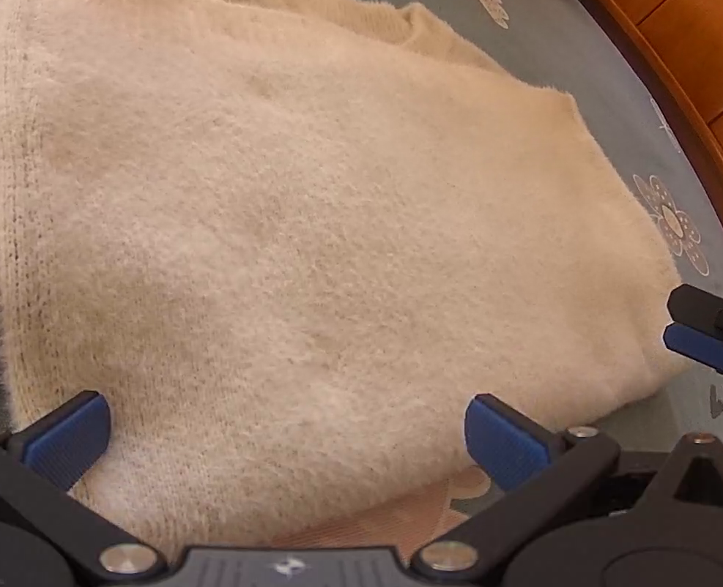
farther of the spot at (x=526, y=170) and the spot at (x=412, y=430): the spot at (x=526, y=170)
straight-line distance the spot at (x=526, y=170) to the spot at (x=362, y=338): 18.8 centimetres
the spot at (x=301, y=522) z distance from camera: 16.4 centimetres
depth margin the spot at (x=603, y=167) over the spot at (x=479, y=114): 9.3 centimetres
